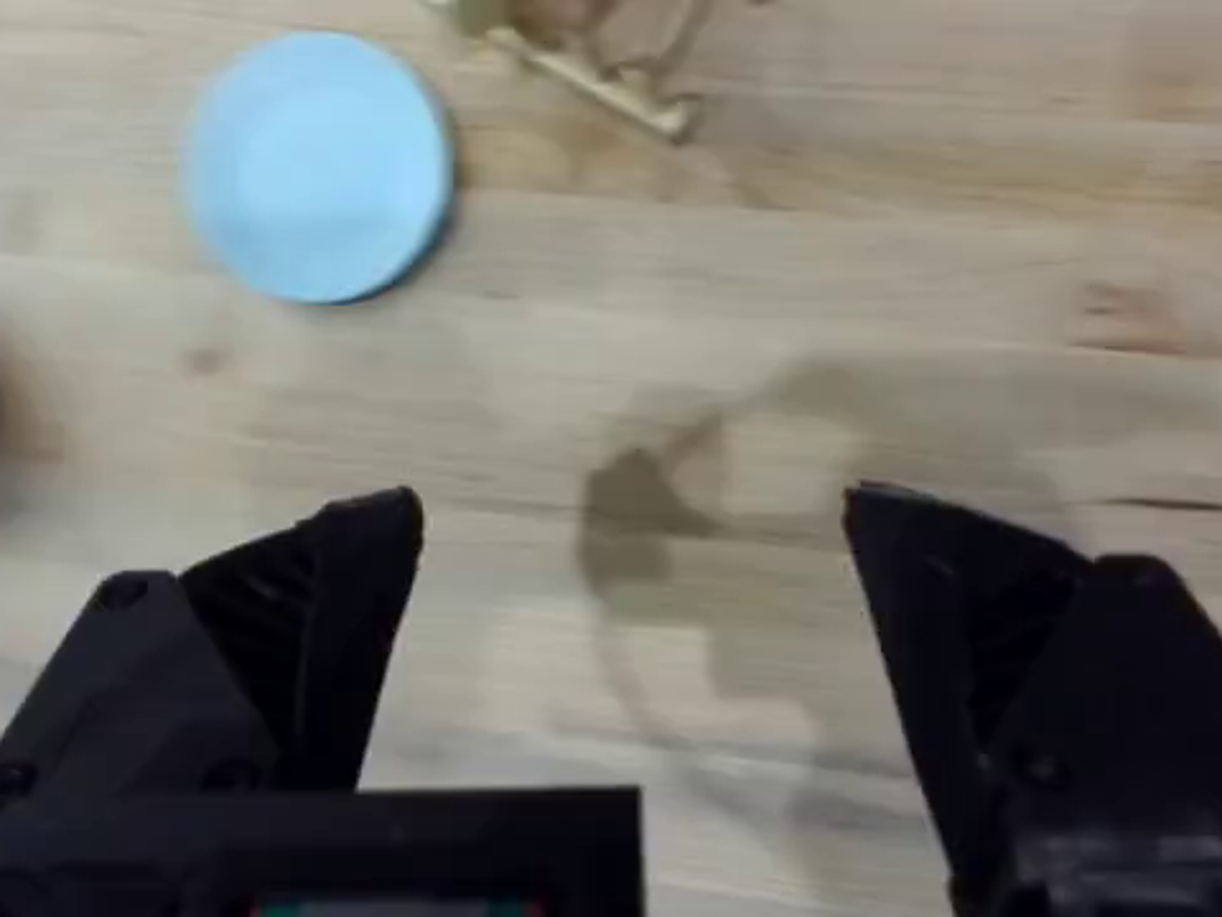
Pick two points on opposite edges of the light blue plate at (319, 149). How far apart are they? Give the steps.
Real size ≈ 11.7 cm
Edge pixels: (187, 168), (451, 168)
Apparent size = 451 - 187 = 264 px
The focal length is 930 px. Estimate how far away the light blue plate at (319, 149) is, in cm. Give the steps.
Distance = focal length × real size / apparent size = 930 × 11.7 / 264 = 41.2 cm
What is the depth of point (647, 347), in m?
0.386
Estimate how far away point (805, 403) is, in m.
0.379
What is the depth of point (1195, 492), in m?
0.361
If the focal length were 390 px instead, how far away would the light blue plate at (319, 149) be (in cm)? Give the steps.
Distance = focal length × real size / apparent size = 390 × 11.7 / 264 = 17.3 cm
